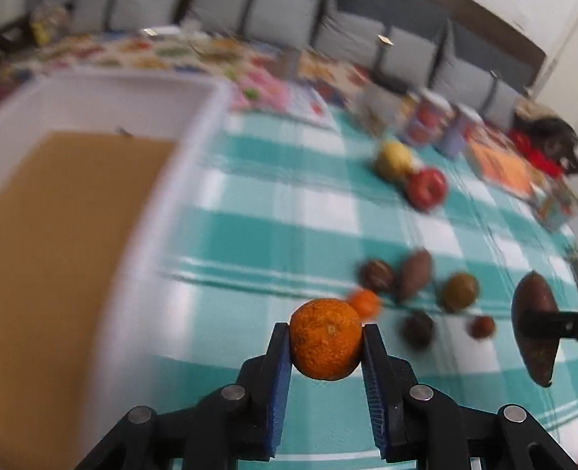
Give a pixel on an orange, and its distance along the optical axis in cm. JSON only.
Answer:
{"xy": [325, 347], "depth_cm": 10.5}

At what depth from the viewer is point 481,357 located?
0.298 meters

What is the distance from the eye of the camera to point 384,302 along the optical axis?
0.324 m

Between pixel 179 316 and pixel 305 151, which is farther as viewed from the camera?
pixel 305 151

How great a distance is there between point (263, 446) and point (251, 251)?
0.273 m

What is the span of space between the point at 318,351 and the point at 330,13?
1.398m

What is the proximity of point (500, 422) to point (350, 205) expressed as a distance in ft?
1.242

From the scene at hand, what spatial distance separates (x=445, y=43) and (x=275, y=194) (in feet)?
4.545

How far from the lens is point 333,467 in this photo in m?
0.199

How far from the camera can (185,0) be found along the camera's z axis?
1.048m

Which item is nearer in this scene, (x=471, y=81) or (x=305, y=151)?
(x=305, y=151)

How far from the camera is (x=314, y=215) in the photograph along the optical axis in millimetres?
390

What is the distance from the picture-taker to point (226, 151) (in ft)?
1.439

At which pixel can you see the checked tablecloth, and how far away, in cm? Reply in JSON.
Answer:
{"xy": [277, 200], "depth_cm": 39.2}

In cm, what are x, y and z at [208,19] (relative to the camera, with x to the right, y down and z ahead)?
(-35.6, -88.8, 104.3)

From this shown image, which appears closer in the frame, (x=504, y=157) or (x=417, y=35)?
(x=504, y=157)

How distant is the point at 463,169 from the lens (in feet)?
2.027

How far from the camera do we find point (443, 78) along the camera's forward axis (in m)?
1.234

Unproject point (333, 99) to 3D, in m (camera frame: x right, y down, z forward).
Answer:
(0.124, -0.403, 0.863)
